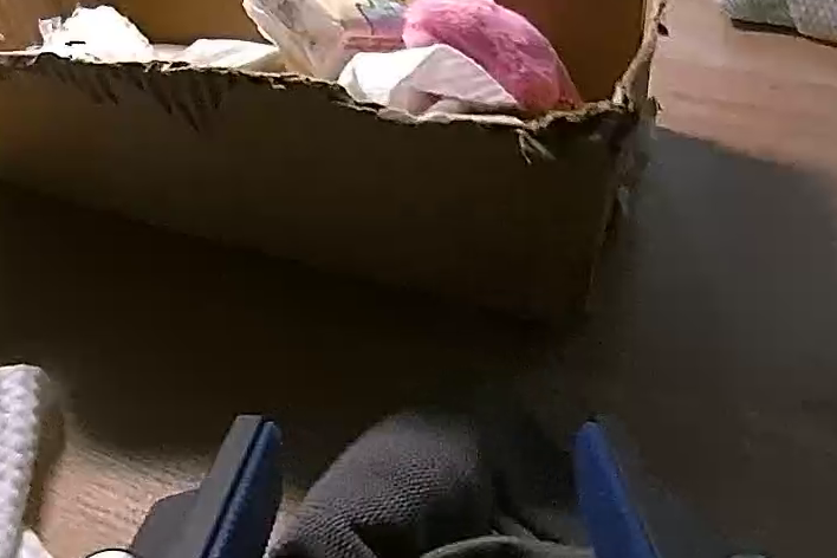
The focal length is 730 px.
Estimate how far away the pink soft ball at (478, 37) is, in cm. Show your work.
Real span ~ 5.5 cm
Endpoints: (412, 2), (576, 91)
Span in pixels = sqrt((576 - 412)**2 + (91 - 2)**2) = 187 px
Depth = focal length * real span / span in pixels = 730 * 5.5 / 187 = 21.5 cm
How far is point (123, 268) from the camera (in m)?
0.216
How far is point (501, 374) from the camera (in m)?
0.181
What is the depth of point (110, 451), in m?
0.166
